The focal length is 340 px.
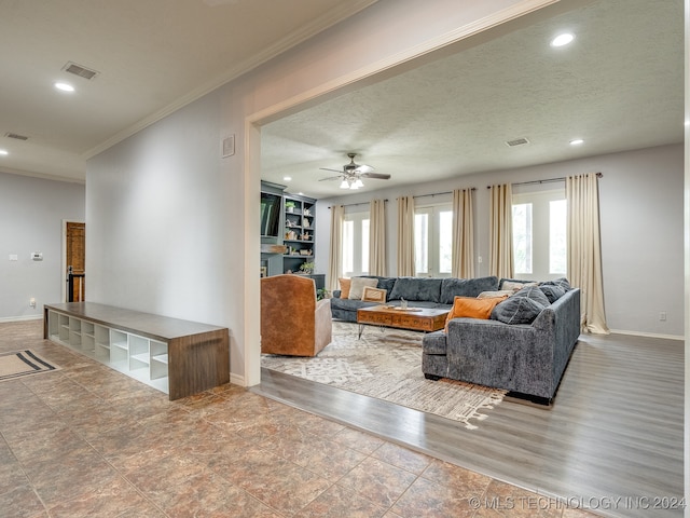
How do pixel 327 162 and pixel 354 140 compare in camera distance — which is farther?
pixel 327 162

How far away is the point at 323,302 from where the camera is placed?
14.8ft

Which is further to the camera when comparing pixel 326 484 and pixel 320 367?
pixel 320 367

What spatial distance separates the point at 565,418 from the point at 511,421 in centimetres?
43

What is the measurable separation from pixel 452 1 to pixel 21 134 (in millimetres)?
5835

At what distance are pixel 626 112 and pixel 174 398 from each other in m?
5.72

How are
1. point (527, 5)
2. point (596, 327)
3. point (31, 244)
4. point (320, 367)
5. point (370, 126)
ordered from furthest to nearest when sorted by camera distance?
point (31, 244)
point (596, 327)
point (370, 126)
point (320, 367)
point (527, 5)

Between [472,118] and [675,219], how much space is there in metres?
3.74

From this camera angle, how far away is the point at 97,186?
17.6ft

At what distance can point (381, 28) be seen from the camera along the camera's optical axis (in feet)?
7.36

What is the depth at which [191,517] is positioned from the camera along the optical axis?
1514mm

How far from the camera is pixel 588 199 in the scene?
18.9 ft

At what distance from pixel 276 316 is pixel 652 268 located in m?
5.77

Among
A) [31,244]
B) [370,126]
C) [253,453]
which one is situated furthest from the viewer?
[31,244]

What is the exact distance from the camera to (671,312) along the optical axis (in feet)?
17.0

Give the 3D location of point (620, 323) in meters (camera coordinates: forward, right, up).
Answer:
(5.60, 4.49, -1.04)

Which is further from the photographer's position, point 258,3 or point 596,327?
point 596,327

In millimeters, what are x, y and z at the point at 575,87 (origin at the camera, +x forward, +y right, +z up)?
(3496, 2339, 1737)

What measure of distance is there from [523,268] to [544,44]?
4.52 m

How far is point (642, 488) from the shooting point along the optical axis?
5.62ft

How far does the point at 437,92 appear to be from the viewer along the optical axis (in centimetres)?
358

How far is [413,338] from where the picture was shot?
5176mm

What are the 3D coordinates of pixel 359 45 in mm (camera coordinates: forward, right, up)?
(2350, 99, 1454)
